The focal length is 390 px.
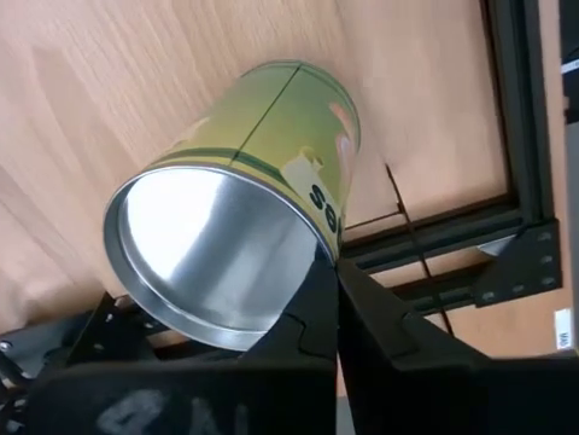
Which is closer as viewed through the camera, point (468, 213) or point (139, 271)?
point (139, 271)

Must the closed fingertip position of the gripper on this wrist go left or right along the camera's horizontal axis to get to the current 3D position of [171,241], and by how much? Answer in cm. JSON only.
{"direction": "left", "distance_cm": 4.8}

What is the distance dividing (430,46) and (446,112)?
0.040 m

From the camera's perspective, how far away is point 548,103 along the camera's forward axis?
208mm

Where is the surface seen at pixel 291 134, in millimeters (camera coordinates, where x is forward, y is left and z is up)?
(109, -1, 23)

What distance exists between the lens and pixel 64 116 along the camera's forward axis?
0.196 m

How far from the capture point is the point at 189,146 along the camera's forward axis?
3.85 inches

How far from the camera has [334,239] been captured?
3.99 inches

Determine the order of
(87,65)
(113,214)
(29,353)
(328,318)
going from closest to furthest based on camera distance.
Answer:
(328,318)
(113,214)
(87,65)
(29,353)

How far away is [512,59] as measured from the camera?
0.647ft

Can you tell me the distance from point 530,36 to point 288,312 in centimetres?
19.8

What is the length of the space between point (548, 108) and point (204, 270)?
20.4 centimetres

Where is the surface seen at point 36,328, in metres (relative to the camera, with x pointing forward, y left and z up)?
(0.325, 0.210, -0.092)

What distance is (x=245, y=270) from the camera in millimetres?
126

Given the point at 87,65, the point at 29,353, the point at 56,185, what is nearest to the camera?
the point at 87,65

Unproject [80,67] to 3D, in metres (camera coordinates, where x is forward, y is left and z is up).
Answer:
(0.182, 0.098, 0.070)

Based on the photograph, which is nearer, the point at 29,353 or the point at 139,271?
the point at 139,271

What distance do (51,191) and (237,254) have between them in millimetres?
153

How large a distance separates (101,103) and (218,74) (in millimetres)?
61

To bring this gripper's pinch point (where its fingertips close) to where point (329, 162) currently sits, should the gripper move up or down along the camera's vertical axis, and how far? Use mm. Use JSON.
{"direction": "up", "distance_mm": 35}

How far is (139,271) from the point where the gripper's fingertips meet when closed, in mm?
59

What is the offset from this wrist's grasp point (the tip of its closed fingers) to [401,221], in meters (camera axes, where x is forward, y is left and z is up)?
(0.147, -0.061, 0.016)

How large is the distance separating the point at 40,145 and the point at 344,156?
167 mm

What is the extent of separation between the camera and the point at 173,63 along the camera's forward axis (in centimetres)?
17.9

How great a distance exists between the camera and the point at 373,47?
203 millimetres

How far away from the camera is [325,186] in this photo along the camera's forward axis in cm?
10.6

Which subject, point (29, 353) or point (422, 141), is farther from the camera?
point (29, 353)
